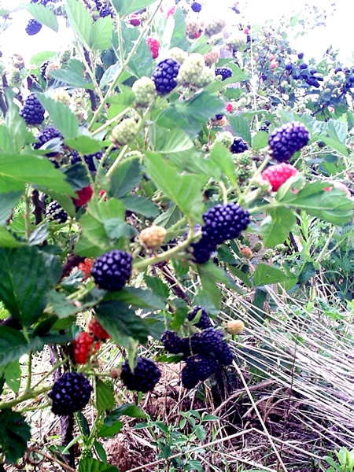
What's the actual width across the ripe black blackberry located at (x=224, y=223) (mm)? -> 19
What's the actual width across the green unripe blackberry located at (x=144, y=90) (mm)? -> 16
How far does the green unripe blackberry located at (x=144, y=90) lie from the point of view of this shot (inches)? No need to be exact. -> 14
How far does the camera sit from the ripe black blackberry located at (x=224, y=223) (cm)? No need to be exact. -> 33
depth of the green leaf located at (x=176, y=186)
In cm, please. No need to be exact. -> 31
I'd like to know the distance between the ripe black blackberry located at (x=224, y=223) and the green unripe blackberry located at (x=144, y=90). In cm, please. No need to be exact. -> 9
